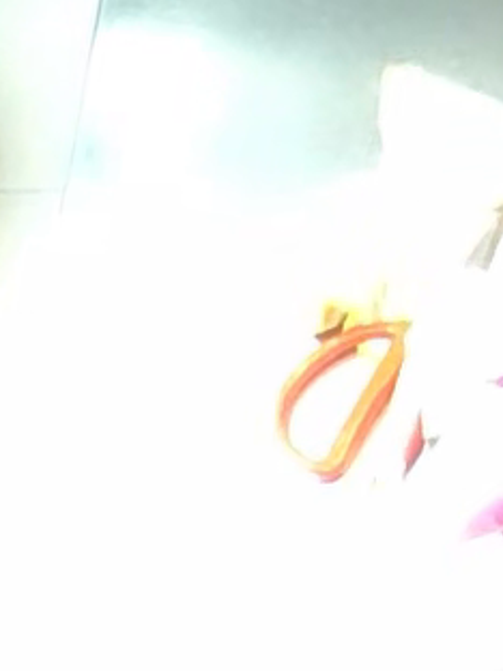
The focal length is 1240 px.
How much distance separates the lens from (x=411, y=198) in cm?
60.4

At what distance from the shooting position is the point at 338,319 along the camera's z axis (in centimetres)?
53.9

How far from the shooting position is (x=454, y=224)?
1.919 feet

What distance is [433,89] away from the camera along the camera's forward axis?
0.614m

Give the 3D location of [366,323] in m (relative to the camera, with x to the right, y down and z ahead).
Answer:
(0.051, -0.005, 0.541)

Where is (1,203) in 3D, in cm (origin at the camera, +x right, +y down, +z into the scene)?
(-34.7, -18.4, 174.7)

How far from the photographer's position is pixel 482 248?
1.895ft

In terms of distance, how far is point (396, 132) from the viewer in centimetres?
61.8

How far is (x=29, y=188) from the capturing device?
5.795ft

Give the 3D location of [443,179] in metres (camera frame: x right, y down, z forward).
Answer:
(0.093, -0.075, 0.589)

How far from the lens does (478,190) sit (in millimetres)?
573

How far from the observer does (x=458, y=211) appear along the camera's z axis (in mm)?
582
